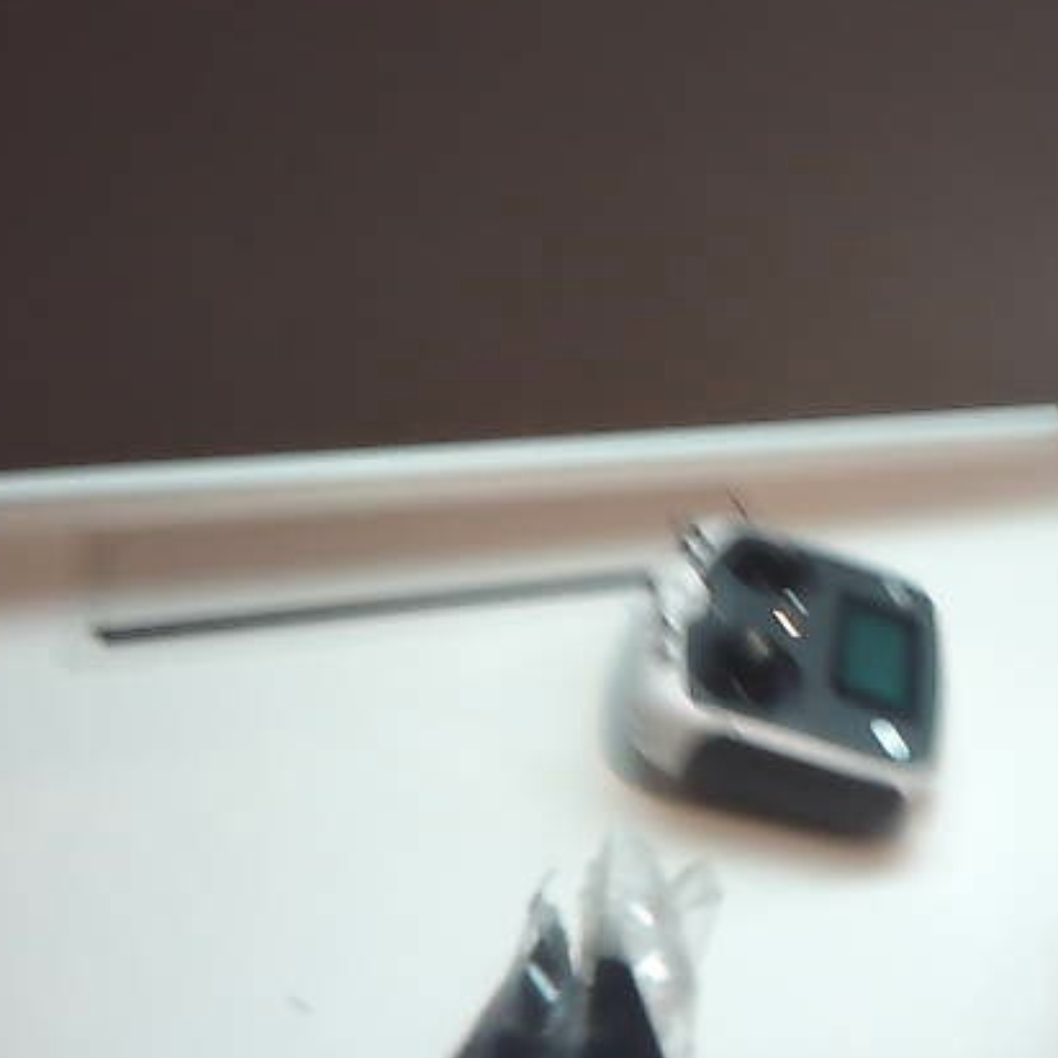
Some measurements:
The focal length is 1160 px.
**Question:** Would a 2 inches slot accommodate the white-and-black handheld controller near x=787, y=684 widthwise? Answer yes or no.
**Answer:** no

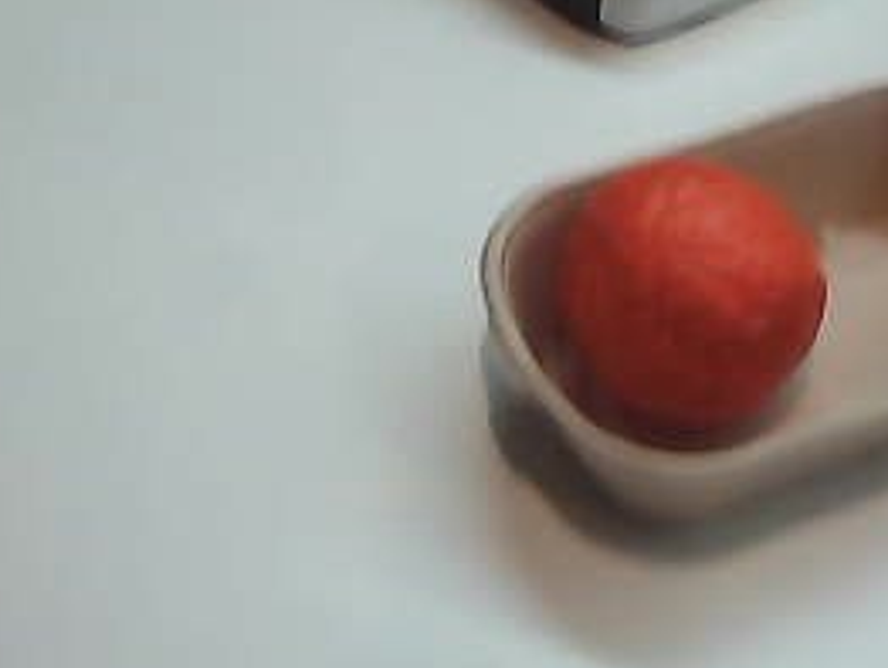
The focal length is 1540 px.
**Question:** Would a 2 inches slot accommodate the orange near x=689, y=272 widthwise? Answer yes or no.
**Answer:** no

